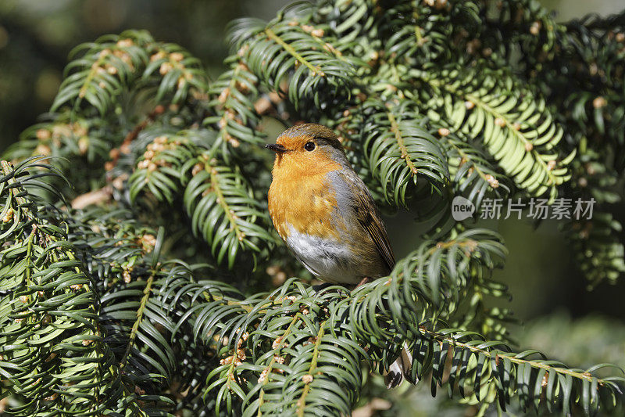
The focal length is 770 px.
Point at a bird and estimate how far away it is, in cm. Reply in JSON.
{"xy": [328, 217], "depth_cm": 37.6}
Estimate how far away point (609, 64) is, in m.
0.371
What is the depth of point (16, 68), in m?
0.472
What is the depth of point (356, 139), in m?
0.348
